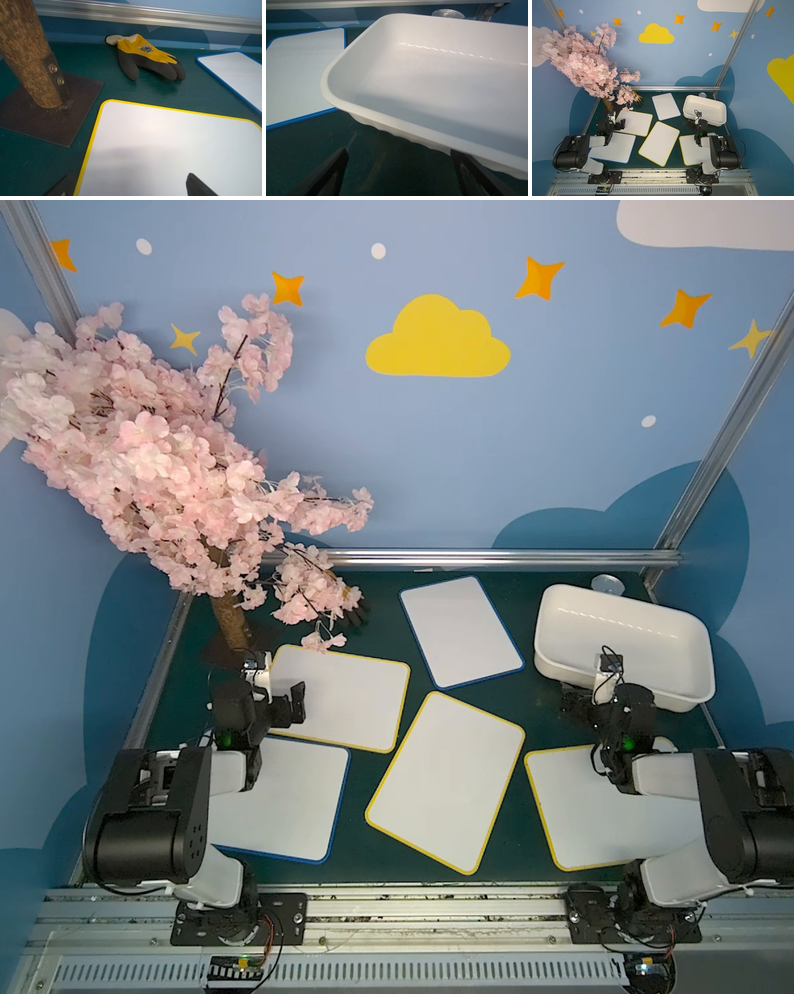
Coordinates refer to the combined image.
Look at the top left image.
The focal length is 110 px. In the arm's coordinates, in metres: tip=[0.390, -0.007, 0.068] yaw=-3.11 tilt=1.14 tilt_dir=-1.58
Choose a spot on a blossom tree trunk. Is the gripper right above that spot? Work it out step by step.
Blossom tree trunk: pixel (19, 53)
Going straight down, the gripper lands at: (124, 184)
Offset right in the picture ≈ -0.125 m
Offset up in the picture ≈ 0.105 m
Picture right, in the arm's axes = (cos(yaw), sin(yaw)) = (cos(-3.11), sin(-3.11)) = (-1.000, -0.032)
Picture up, in the arm's axes = (-sin(yaw), cos(yaw)) = (0.032, -1.000)
Move = offset right × picture right + offset up × picture up = -0.125 × (-1.000, -0.032) + 0.105 × (0.032, -1.000) = (0.128, -0.101) m
Goal = tip + move = (0.390, -0.007) + (0.128, -0.101) = (0.518, -0.108) m
Distance to move = √(0.128² + (-0.101)²) = 0.163 m
Lined up (within 0.02 m)? 0.163 ≥ 0.02, so no
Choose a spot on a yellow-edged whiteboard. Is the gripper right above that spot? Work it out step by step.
Yellow-edged whiteboard: pixel (170, 150)
Going straight down, the gripper lands at: (124, 184)
Offset right in the picture ≈ 0.066 m
Offset up in the picture ≈ 0.042 m
Picture right, in the arm's axes = (cos(yaw), sin(yaw)) = (cos(-3.11), sin(-3.11)) = (-1.000, -0.032)
Picture up, in the arm's axes = (-sin(yaw), cos(yaw)) = (0.032, -1.000)
Move = offset right × picture right + offset up × picture up = 0.066 × (-1.000, -0.032) + 0.042 × (0.032, -1.000) = (-0.065, -0.044) m
Goal = tip + move = (0.390, -0.007) + (-0.065, -0.044) = (0.325, -0.051) m
Distance to move = √((-0.065)² + (-0.044)²) = 0.078 m
Lined up (within 0.02 m)? 0.078 ≥ 0.02, so no
